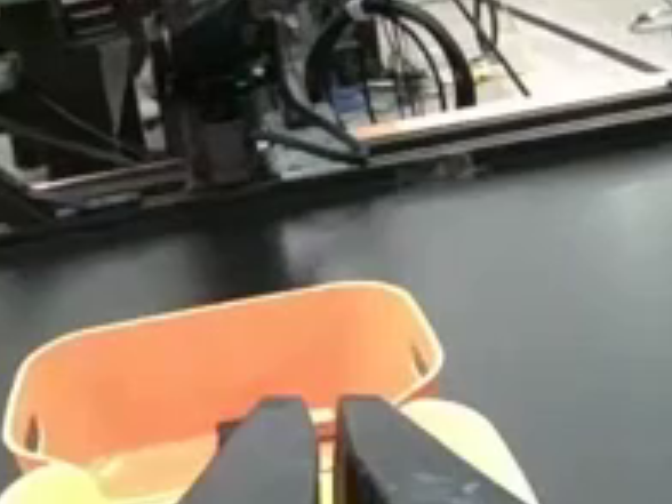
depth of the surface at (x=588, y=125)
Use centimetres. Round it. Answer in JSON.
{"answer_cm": 78}

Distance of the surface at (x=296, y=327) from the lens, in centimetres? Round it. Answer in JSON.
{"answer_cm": 46}

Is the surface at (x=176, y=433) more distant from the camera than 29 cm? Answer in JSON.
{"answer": true}

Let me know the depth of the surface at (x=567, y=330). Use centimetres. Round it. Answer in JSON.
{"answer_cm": 55}

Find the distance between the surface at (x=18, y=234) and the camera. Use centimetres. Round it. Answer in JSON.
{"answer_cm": 76}

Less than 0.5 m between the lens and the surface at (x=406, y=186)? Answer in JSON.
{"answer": false}

